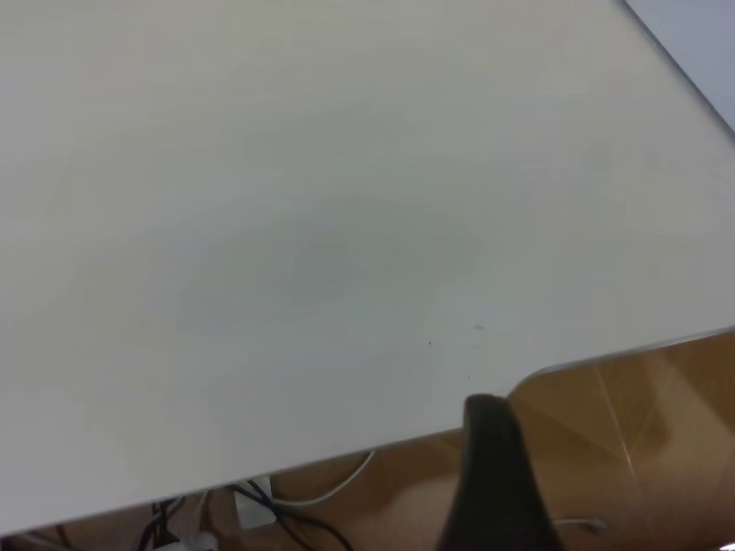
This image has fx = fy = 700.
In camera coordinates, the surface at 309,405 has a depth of 43.1 cm.
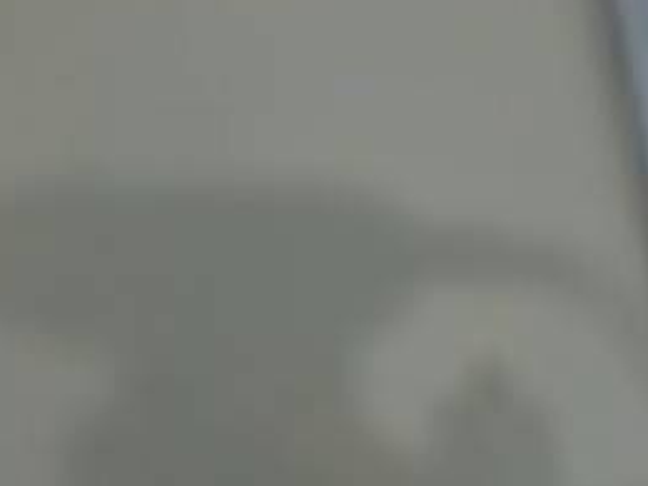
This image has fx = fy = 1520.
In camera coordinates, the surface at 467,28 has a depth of 32.6 cm.
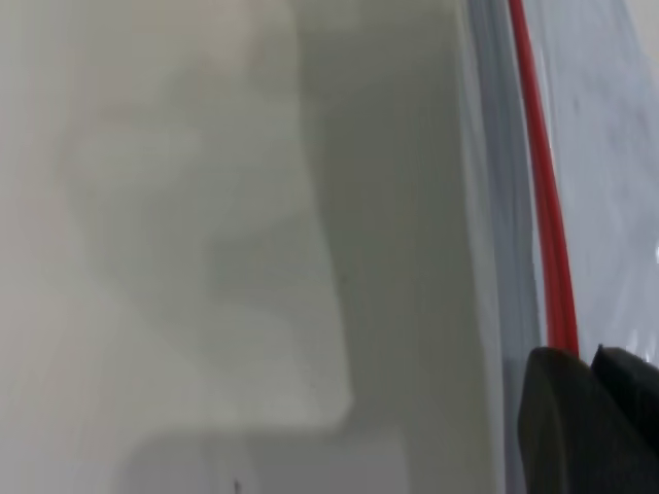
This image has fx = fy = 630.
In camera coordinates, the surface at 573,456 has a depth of 8.9 cm.
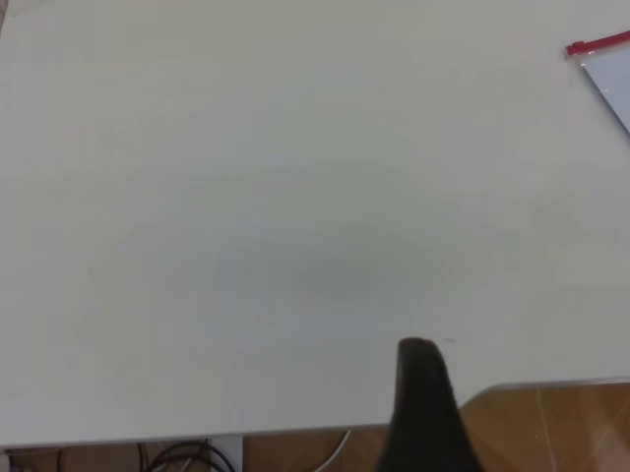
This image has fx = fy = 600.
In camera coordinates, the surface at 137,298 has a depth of 46.7 cm.
